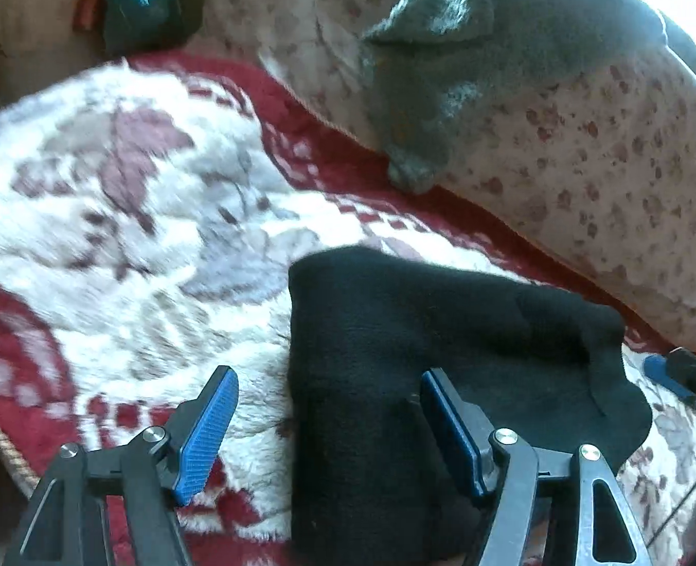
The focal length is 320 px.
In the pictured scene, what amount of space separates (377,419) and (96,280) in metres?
0.212

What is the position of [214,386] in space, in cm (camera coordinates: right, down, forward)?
(-4.5, 3.5, 9.7)

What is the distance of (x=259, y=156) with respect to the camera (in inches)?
12.83

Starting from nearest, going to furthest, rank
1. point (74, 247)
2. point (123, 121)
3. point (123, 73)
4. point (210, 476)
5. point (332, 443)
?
point (332, 443) → point (210, 476) → point (74, 247) → point (123, 121) → point (123, 73)

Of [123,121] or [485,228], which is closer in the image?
[123,121]

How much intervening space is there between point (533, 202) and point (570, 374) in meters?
0.323

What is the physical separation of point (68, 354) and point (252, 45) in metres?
0.545

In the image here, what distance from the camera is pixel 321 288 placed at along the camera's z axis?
141 mm

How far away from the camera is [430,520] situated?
0.091 meters

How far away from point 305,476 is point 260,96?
413 millimetres

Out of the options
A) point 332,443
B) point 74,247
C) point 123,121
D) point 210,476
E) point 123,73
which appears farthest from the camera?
point 123,73

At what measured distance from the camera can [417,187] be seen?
38.8 centimetres

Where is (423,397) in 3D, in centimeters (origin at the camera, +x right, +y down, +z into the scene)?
(2.9, 4.2, 11.0)

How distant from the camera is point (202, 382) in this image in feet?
0.535

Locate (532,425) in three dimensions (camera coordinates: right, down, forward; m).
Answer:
(0.093, 0.069, 0.126)

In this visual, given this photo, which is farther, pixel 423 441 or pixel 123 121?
pixel 123 121

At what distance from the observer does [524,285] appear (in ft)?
0.536

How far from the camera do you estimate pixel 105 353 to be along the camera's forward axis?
0.537 ft

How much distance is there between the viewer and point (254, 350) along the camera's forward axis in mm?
184

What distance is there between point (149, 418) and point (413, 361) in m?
0.146

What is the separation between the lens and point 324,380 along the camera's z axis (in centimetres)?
11.4

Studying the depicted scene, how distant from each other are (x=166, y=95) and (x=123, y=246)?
19.8 centimetres

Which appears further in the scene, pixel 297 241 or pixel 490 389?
pixel 297 241
